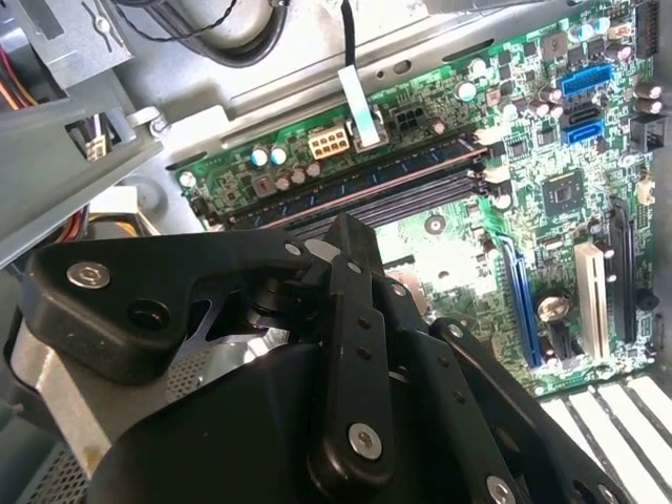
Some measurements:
Prompt: Find the distance between the surface at (352, 255) and the camera. Answer in m.
Response: 0.136 meters

Prompt: Find the distance between the surface at (96, 343) and the camera. Answer in m.
Response: 0.064 meters

Prompt: Find the distance between the surface at (405, 28) and the camera. Answer in m.
Response: 0.203 meters

Prompt: Find the distance between the surface at (617, 334) and the camera. Answer in m.
Response: 0.268 meters

Prompt: Find the distance between the surface at (352, 305) and the camera. Answer in m.
Response: 0.097 meters

Prompt: Find the distance between the surface at (120, 95) and the camera. Answer in m.
Response: 0.199 meters

Prompt: Has the surface at (407, 381) got more than 0.21 meters of space between it and the camera? Reply YES or NO.
Response: NO

Prompt: I'm wondering how far the surface at (352, 305) is from the surface at (96, 343). Answer in m.
Response: 0.053 meters

